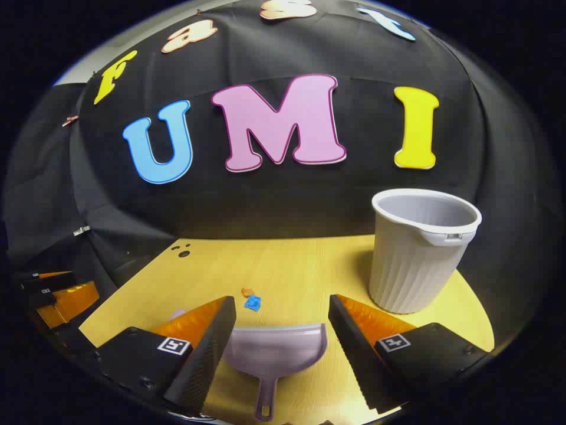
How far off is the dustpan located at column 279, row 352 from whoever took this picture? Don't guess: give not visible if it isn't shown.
263mm.

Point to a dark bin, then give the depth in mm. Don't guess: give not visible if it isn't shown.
not visible

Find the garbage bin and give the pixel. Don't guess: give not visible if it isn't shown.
column 420, row 254

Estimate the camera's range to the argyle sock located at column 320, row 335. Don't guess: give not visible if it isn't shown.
not visible

